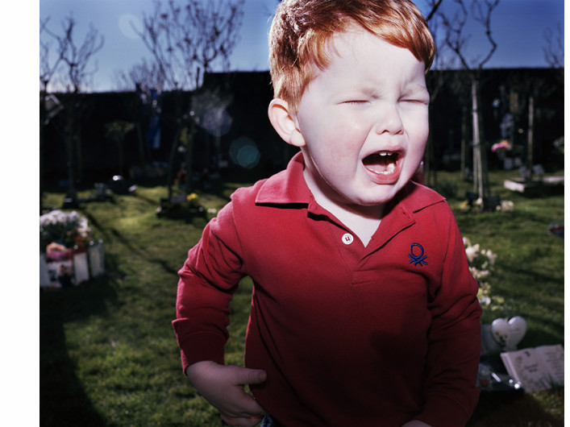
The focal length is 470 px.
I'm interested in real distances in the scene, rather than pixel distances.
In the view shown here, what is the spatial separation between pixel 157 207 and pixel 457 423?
20.7 ft

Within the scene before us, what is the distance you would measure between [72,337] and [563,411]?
267 centimetres

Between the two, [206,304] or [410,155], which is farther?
[206,304]

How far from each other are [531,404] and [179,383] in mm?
1639

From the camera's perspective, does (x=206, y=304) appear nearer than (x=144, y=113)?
Yes

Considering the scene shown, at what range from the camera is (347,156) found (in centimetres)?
86

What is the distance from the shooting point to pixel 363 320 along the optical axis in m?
0.98

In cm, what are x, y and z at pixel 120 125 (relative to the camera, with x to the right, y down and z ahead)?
(-402, -216, 1177)

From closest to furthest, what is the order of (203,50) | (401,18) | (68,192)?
(401,18) → (203,50) → (68,192)

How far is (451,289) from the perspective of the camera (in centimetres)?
100

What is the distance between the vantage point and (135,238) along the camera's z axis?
4.82 m

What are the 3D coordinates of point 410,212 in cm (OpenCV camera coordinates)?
(26, 0, 98)

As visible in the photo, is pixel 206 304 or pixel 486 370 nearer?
pixel 206 304

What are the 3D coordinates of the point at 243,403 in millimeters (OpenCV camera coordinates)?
(-93, 430, 1080)

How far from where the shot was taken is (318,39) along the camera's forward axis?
2.83ft

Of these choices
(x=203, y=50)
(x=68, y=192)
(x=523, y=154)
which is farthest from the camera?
(x=523, y=154)

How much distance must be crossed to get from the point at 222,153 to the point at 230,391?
1161 cm

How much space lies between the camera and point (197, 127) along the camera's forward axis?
10.2 meters

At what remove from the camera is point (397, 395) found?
104 cm

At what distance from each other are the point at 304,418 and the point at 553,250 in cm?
388

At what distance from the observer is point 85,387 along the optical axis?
7.58ft

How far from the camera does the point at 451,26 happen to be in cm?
277

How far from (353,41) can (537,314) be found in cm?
281
